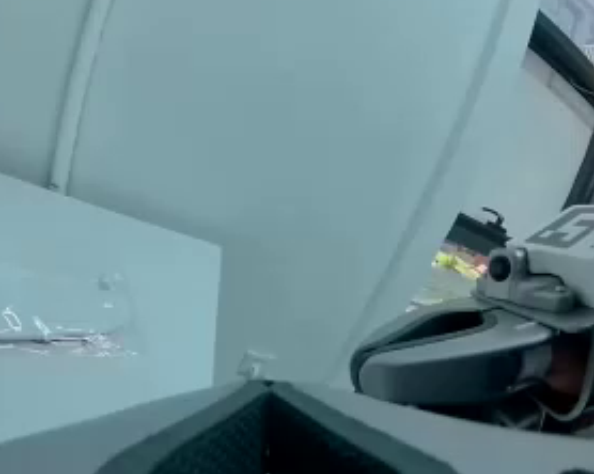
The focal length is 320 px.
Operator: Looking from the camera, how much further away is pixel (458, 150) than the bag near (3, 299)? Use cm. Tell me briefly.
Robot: That's about 48.8 cm.
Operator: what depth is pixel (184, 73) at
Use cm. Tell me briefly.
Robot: 64.6 cm or so.
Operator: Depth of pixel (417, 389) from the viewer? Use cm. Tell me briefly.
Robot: I'd estimate 14.1 cm.
